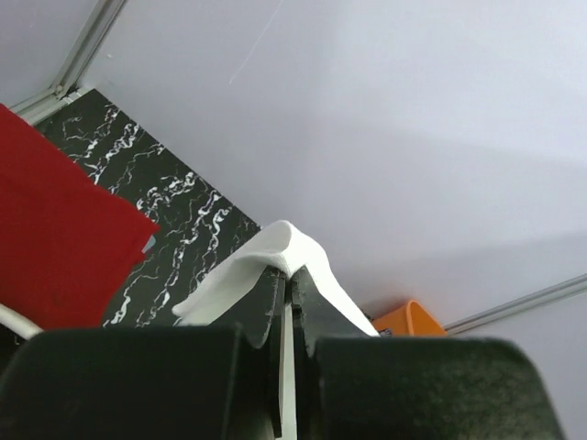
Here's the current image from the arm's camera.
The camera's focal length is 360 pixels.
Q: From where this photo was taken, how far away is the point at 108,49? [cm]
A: 69.8 cm
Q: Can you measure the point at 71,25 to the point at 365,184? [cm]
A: 62.9 cm
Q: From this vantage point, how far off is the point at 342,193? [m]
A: 0.851 m
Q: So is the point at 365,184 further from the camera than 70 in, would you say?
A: no
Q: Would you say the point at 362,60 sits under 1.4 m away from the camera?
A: yes
